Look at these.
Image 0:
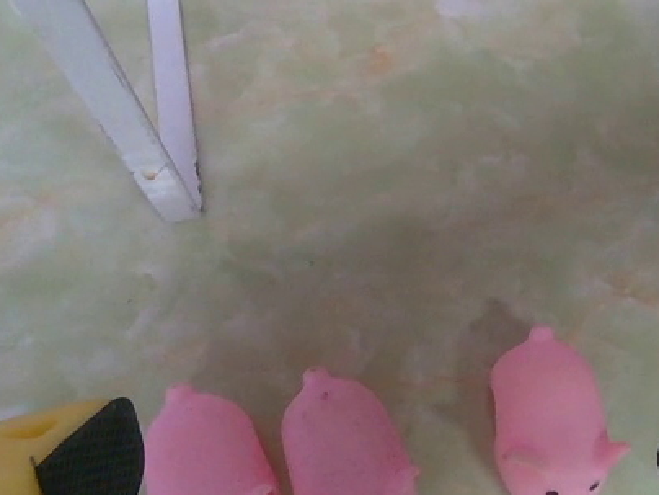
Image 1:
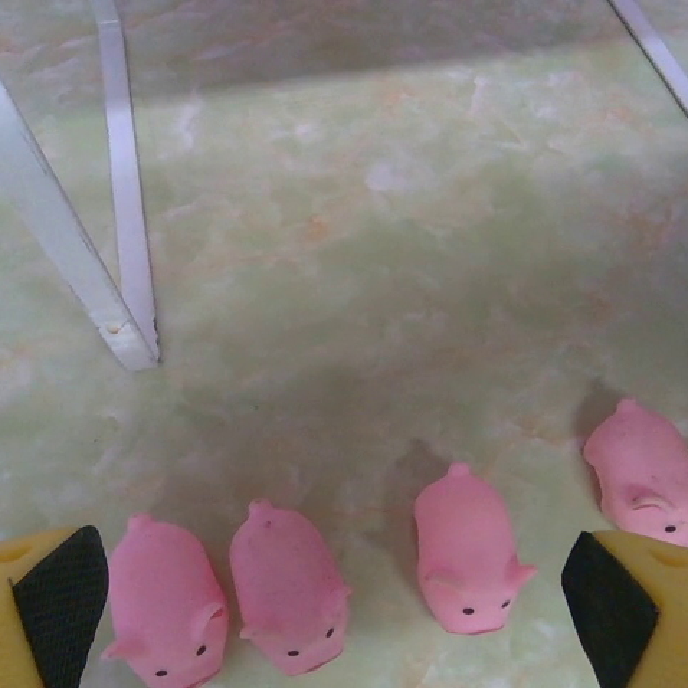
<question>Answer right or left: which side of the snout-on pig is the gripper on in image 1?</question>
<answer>left</answer>
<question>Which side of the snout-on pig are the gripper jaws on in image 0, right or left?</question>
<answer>left</answer>
